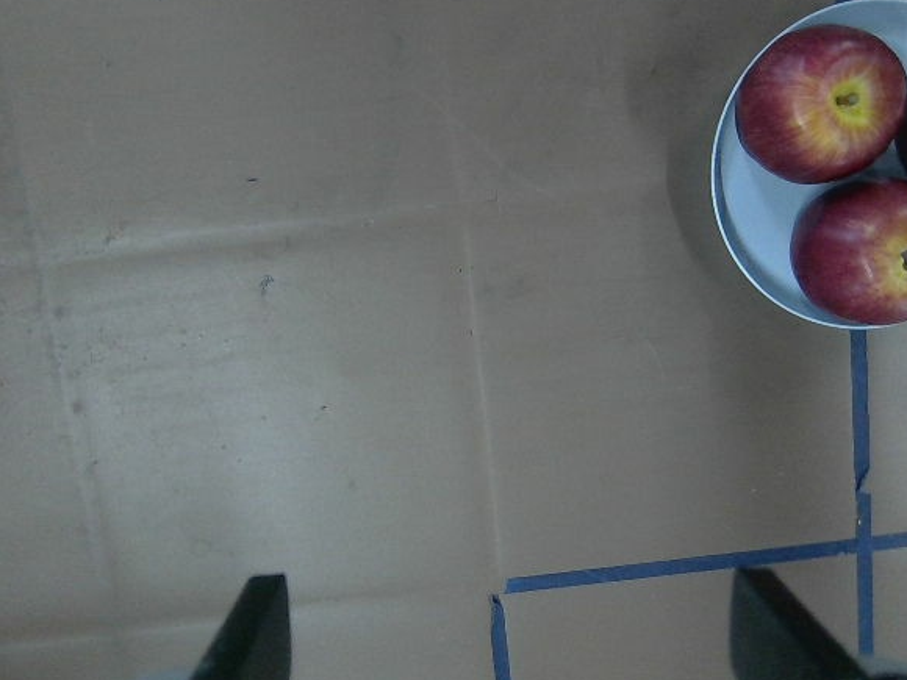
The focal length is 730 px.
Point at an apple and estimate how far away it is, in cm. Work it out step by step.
Pixel: (821, 99)
Endpoints: (821, 25), (821, 182)
Size in the image = 182 - 25 = 157 px
Physical size ≈ 7.6 cm
Depth = focal length · physical size / size in the image = 730 · 7.6 / 157 = 35.3 cm
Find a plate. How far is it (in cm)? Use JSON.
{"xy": [756, 205], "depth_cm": 41.9}
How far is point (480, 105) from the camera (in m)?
0.42
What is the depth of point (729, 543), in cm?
45.7
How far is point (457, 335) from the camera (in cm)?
43.4
